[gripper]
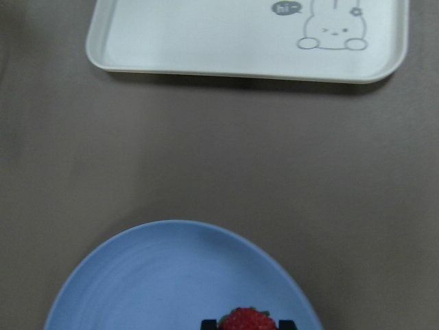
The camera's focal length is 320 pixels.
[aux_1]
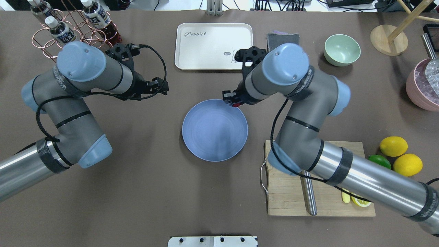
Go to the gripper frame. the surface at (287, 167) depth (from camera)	0.270 m.
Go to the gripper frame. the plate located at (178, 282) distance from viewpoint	0.264 m.
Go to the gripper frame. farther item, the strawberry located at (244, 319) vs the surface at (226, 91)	The surface at (226, 91).
